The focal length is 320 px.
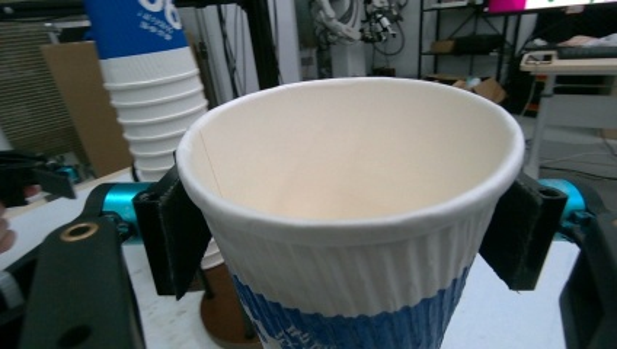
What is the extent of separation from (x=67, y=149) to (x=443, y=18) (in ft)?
11.032

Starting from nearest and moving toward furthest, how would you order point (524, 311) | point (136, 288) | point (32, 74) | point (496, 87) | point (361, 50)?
point (524, 311) < point (136, 288) < point (32, 74) < point (496, 87) < point (361, 50)

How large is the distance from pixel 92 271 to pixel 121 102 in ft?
0.823

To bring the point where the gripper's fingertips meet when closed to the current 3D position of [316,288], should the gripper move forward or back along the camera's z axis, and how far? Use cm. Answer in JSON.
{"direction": "back", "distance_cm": 5.9}

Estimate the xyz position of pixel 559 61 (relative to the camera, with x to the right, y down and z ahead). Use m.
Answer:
(0.929, -0.416, 1.162)

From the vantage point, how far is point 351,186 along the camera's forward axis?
0.360 ft

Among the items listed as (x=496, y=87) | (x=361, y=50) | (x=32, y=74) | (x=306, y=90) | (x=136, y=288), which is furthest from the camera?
(x=361, y=50)

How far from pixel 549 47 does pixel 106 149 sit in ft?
7.320

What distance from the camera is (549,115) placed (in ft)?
4.946

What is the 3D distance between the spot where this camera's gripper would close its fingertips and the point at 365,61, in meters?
3.482

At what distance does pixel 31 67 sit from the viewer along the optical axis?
6.159 feet

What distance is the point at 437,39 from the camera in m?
3.156

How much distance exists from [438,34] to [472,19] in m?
0.325

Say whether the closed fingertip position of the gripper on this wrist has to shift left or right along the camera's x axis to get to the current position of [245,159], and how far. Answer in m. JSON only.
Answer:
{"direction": "left", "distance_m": 0.027}

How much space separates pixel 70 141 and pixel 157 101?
2.371 m

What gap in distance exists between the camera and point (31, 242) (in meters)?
0.436

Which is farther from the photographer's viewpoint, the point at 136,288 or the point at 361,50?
the point at 361,50

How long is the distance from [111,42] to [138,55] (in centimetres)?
2.2

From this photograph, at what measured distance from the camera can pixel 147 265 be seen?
36.3 cm

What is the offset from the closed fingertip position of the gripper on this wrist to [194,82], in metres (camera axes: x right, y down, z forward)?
(-0.110, -0.088, 0.168)

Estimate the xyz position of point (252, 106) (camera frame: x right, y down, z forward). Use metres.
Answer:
(-0.016, -0.019, 0.092)

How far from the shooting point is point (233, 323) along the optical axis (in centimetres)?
26.9

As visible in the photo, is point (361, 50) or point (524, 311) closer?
point (524, 311)

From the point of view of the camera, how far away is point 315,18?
2.851 meters

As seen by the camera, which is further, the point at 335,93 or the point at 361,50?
the point at 361,50

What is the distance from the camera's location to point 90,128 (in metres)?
1.675

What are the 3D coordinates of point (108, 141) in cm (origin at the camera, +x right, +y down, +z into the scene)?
(-111.1, -17.8, 174.5)
